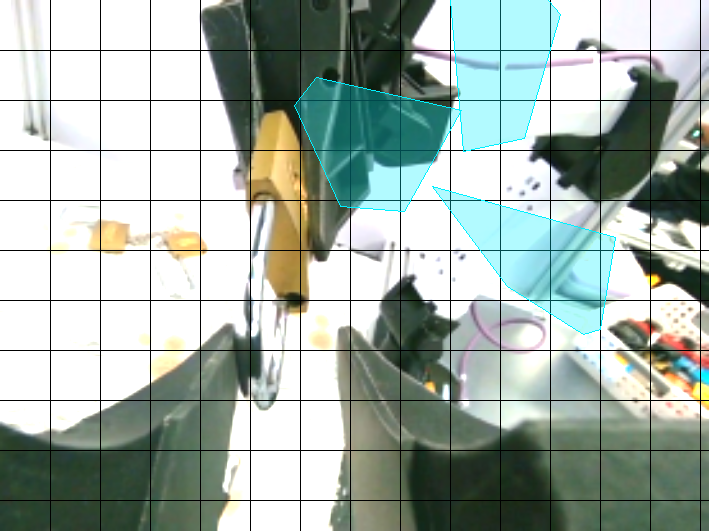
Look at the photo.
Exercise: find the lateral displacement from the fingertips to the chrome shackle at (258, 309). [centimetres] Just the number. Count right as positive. -0.9
